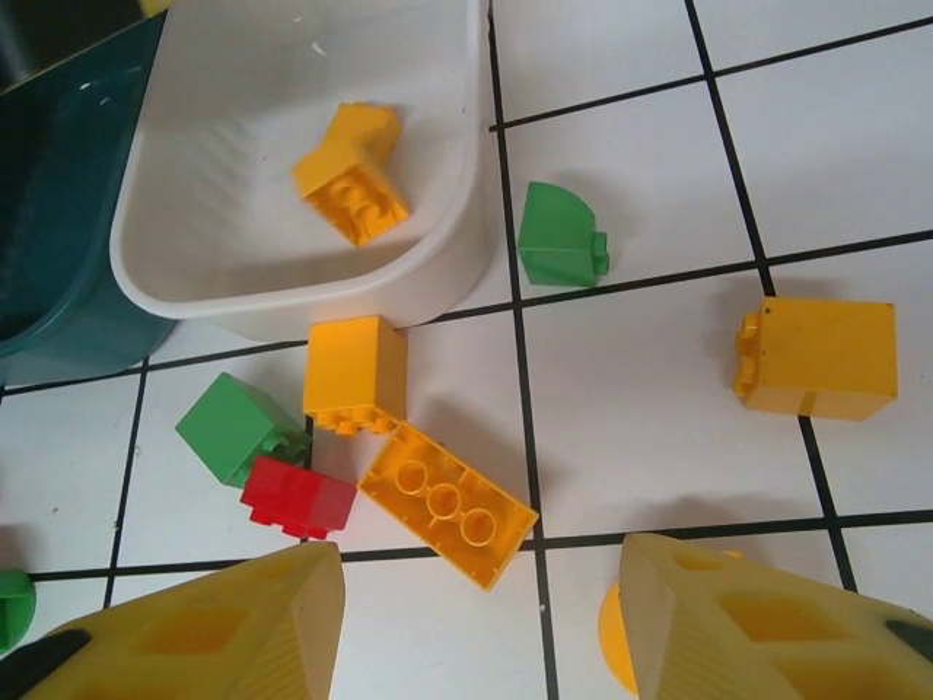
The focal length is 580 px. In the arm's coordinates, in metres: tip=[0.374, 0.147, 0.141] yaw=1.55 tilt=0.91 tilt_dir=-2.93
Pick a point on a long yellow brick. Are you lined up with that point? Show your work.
Long yellow brick: at (449, 502)
Spot straight below the gripper: (578, 589)
Gap right in the image ≈ -0.042 m
Gap up in the image ≈ 0.031 m
Image right, in the arm's axes = (cos(yaw), sin(yaw)) = (cos(1.55), sin(1.55)) = (0.021, 1.000)
Image up, in the arm's axes = (-sin(yaw), cos(yaw)) = (-1.000, 0.021)
Move = gap right * image right + gap up * image up = -0.042 * (0.021, 1.000) + 0.031 * (-1.000, 0.021) = (-0.032, -0.041) m
Goal = tip + move = (0.374, 0.147) + (-0.032, -0.041) = (0.342, 0.106) m
Distance to move = sqrt((-0.032)^2 + (-0.041)^2) = 0.052 m
Lined up (within 0.02 m)? 0.052 >= 0.02, so no
